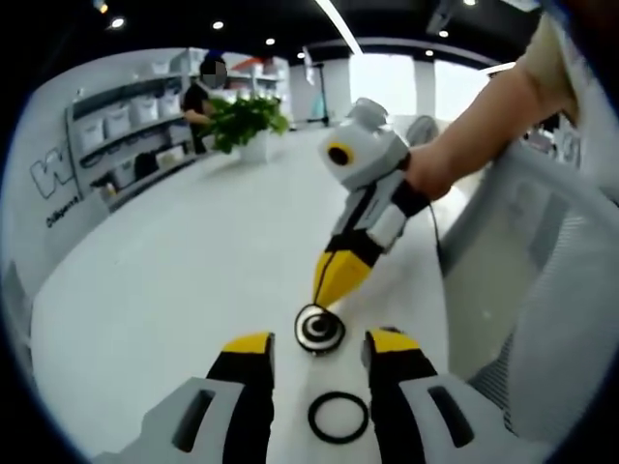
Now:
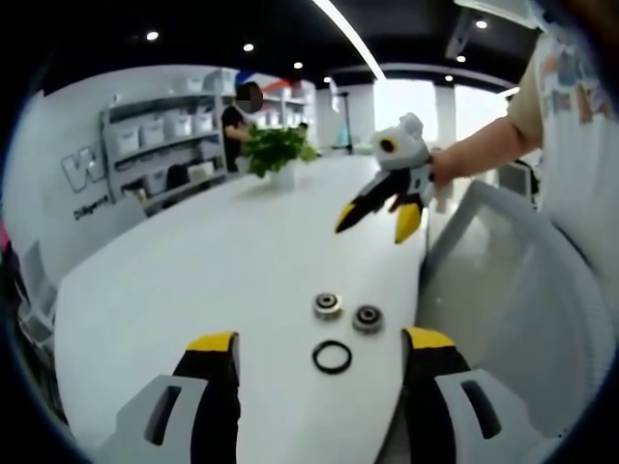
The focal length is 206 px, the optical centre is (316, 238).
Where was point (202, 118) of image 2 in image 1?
[169, 100]
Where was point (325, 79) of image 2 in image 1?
[299, 55]
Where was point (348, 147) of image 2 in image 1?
[324, 120]
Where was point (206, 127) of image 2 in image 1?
[173, 109]
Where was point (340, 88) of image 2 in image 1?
[315, 61]
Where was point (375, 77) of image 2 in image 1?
[352, 52]
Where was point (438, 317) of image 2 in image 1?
[473, 328]
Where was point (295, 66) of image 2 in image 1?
[267, 42]
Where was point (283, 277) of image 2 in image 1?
[252, 283]
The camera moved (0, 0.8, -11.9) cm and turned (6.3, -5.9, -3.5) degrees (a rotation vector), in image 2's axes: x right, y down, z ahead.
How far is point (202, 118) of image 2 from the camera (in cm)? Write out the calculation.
In image 1: (169, 100)
Lens distortion: too large to triangulate
Estimated depth ≈ 182.1 cm
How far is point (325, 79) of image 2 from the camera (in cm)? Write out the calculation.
In image 1: (299, 55)
Lens distortion: too large to triangulate
Estimated depth ≈ 401.0 cm
